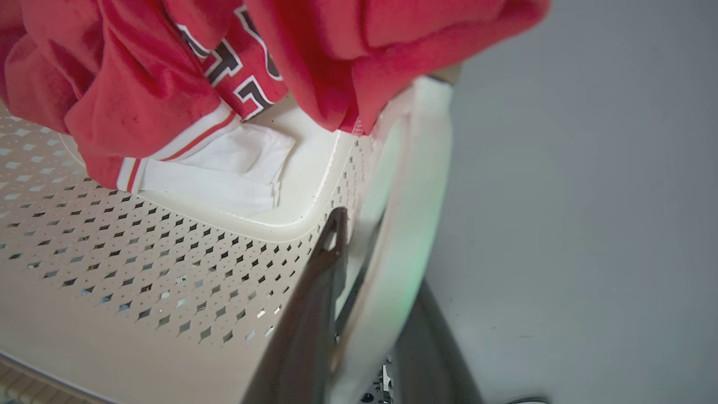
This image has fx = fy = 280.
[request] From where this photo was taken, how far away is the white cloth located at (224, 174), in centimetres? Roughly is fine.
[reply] 23 cm, roughly.
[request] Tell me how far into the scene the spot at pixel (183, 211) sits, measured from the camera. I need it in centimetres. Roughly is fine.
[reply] Roughly 25 cm from the viewpoint.
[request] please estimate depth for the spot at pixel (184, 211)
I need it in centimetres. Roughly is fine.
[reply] Its depth is about 25 cm.
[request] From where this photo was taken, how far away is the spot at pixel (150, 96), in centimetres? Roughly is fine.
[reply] That's 16 cm.
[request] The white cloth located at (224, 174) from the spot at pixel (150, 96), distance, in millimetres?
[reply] It comes to 80 mm.
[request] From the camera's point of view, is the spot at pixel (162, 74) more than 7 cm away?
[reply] Yes.
